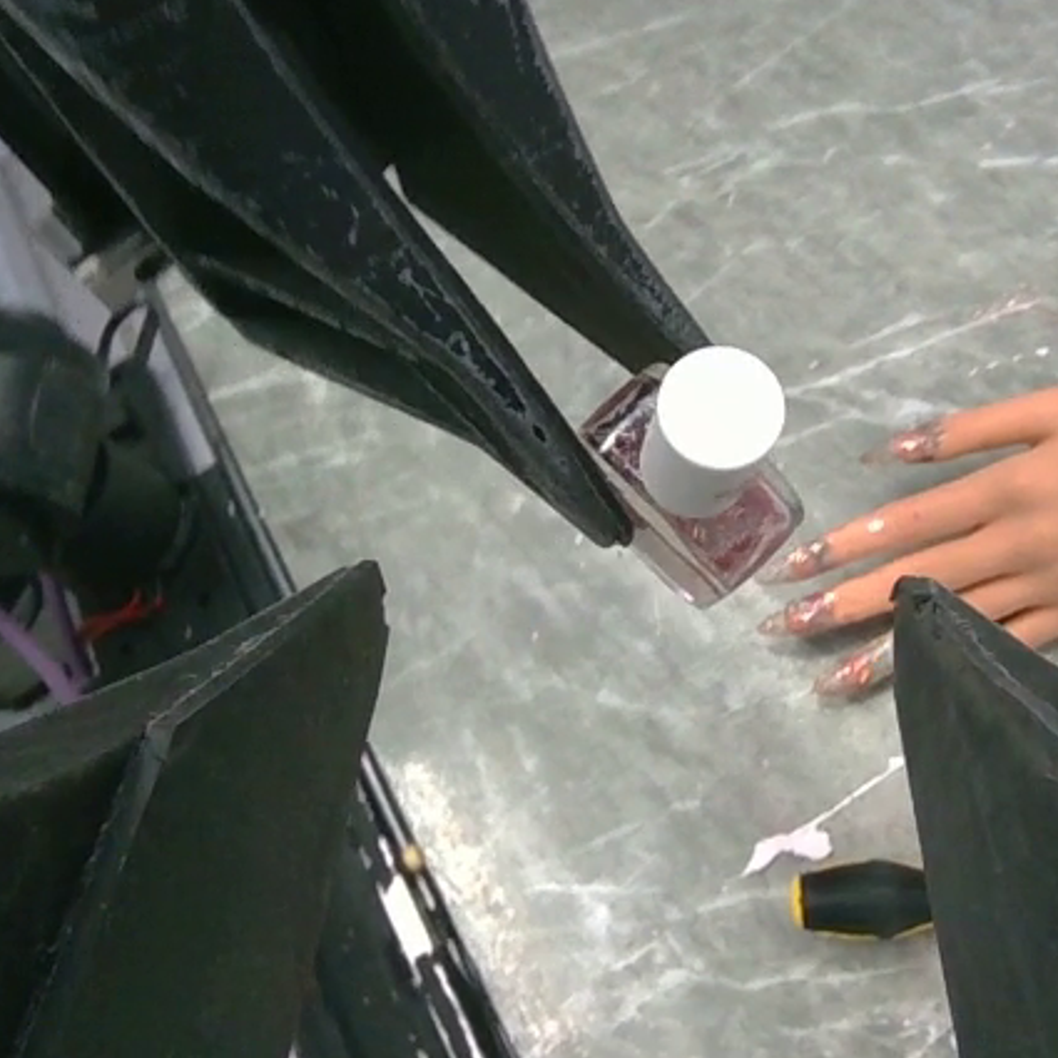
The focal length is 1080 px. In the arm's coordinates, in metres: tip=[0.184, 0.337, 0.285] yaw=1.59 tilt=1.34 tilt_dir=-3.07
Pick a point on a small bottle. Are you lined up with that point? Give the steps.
Small bottle: pixel (680, 436)
Where the gripper would land if lowered straight down: (832, 842)
Offset right in the image ≈ 0.012 m, ignoring height (the point only appears left of the landing spot because of the viewpoint)
Offset up in the image ≈ 0.011 m
Image right, in the arm's axes = (cos(yaw), sin(yaw)) = (cos(1.59), sin(1.59)) = (-0.019, 1.000)
Image up, in the arm's axes = (-sin(yaw), cos(yaw)) = (-1.000, -0.019)
Move = offset right × image right + offset up × image up = 0.012 × (-0.019, 1.000) + 0.011 × (-1.000, -0.019) = (-0.011, 0.012) m
Target = tip + move = (0.184, 0.337) + (-0.011, 0.012) = (0.173, 0.349) m
Distance to move = √((-0.011)² + 0.012²) = 0.016 m
Lined up (within 0.02 m)? 0.016 < 0.02, so yes
